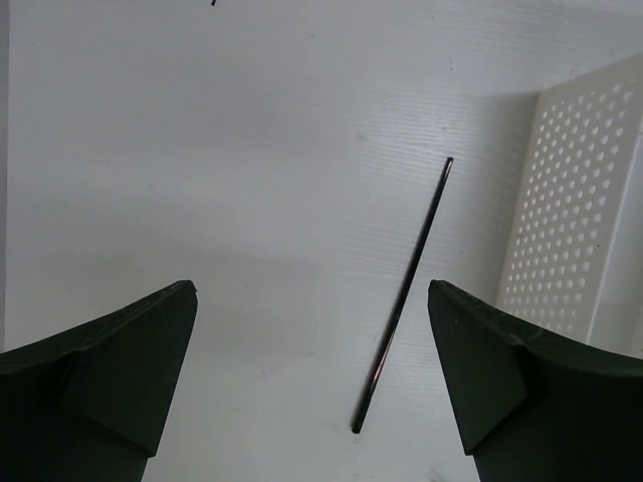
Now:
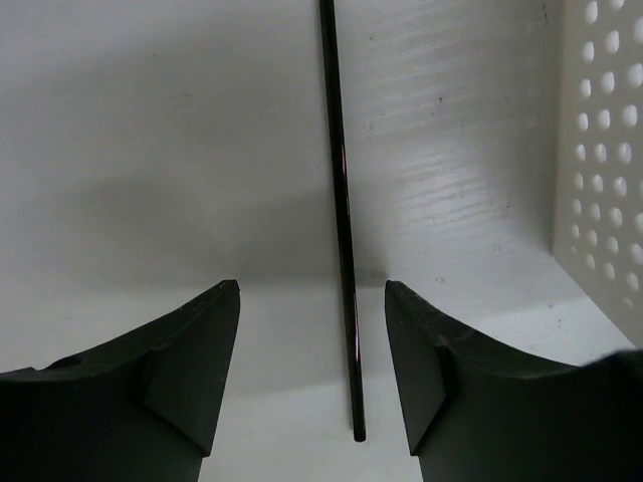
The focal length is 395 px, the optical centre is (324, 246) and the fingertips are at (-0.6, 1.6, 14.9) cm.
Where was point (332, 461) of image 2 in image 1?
[327, 448]
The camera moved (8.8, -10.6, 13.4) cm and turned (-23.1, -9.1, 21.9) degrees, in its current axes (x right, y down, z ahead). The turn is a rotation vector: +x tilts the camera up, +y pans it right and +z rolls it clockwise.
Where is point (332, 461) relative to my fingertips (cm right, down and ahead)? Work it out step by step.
Match in image 1: (327, 448)
Lens distortion: small
Without the rotation = (327, 448) rotated by (23.1, 9.1, -21.9) degrees = (427, 254)
Shift in y = 254 − 461 = -207 px
Pixels from centre = 254 − 246 = 8 px
Depth = (focal length × move down − pixels from centre × move ahead) ÷ shift = (395 × (-10.6) − 8 × 13.4) ÷ (-207) = (-4187 − 107.2) ÷ (-207) = -4294.2 ÷ (-207) = 20.7 cm
Right of the camera = (x − centre x) × depth ÷ focal length = (332 − 324) × 20.7 ÷ 395 = 0.4 cm
Down from the camera = (y − centre y) × depth ÷ focal length = (461 − 246) × 20.7 ÷ 395 = 11.3 cm
Offset = (right, down, depth) − fingertips = (0.4, 11.3, 20.7) − (-0.6, 1.6, 14.9) = (1.0, 9.7, 5.8) cm
Between the fingers? no
